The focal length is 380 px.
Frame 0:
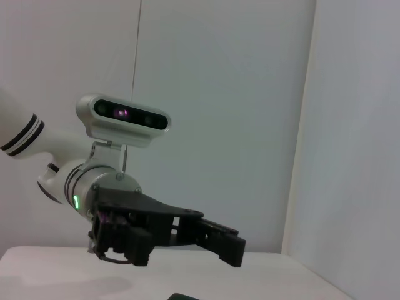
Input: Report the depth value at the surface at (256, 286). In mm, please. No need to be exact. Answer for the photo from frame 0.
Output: 627 millimeters
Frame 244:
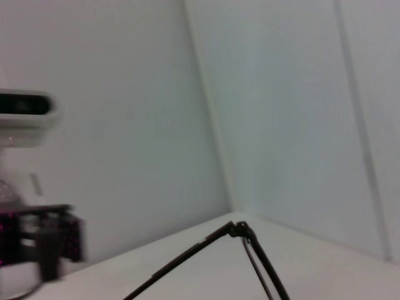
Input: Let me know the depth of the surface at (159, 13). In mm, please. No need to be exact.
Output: 793 millimeters
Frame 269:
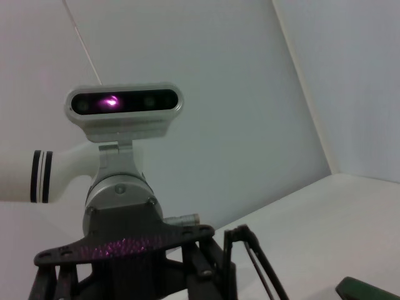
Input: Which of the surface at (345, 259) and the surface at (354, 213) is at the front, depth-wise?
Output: the surface at (345, 259)
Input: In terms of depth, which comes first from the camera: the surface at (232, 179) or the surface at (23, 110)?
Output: the surface at (23, 110)
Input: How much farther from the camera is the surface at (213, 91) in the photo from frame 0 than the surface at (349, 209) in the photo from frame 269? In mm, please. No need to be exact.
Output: 172 millimeters
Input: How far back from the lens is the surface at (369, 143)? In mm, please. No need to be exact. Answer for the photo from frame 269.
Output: 672 millimeters
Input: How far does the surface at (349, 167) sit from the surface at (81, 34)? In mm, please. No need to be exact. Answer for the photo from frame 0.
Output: 537 millimeters
